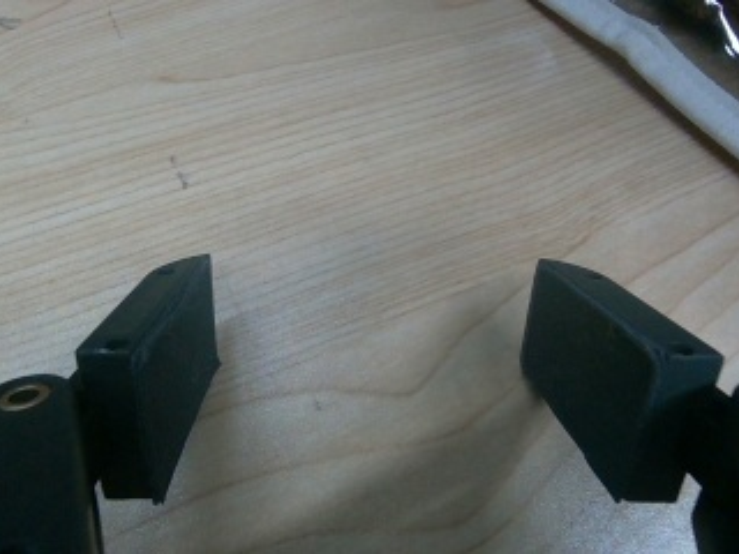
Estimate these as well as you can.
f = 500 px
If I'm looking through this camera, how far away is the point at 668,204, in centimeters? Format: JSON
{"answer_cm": 13.5}
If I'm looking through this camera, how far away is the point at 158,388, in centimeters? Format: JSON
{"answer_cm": 6.8}
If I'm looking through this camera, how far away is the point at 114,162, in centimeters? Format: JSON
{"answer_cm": 12.6}
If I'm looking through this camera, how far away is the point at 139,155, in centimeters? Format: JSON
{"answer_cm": 12.8}
